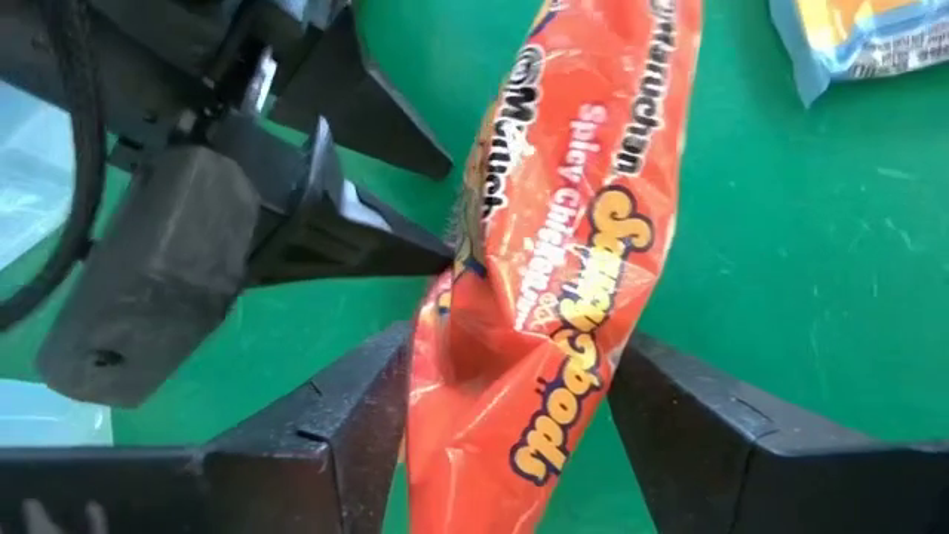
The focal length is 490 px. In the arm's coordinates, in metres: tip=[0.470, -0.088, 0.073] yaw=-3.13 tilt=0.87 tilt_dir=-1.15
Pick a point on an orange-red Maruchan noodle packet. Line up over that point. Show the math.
Orange-red Maruchan noodle packet: pixel (571, 223)
Spot straight below the gripper: (518, 348)
Offset right in the image: about 0.018 m
Offset up in the image: about 0.019 m
Image right, in the arm's axes = (cos(yaw), sin(yaw)) = (cos(-3.13), sin(-3.13)) = (-1.000, -0.012)
Image up, in the arm's axes = (-sin(yaw), cos(yaw)) = (0.012, -1.000)
Move = offset right * image right + offset up * image up = 0.018 * (-1.000, -0.012) + 0.019 * (0.012, -1.000) = (-0.018, -0.019) m
Goal = tip + move = (0.470, -0.088) + (-0.018, -0.019) = (0.452, -0.107) m
Distance to move = sqrt((-0.018)^2 + (-0.019)^2) = 0.026 m
Lined up before the move (within 0.02 m)? 0.026 >= 0.02, so no
